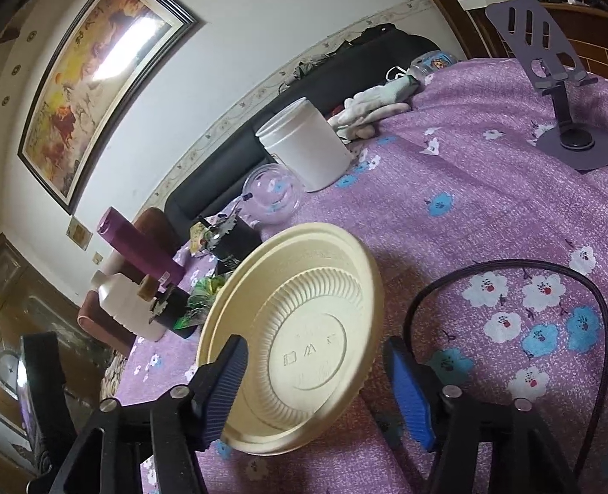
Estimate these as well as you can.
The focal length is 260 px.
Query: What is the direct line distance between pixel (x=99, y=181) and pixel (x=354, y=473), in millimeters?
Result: 2291 mm
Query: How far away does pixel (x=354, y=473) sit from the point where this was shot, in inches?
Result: 3.8 in
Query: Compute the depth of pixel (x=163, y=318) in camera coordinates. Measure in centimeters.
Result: 29.6 cm
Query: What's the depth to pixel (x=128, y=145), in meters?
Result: 1.442 m
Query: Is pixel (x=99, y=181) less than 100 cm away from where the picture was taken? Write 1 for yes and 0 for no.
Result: 0
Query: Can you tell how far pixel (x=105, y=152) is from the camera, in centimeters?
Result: 143.6 cm
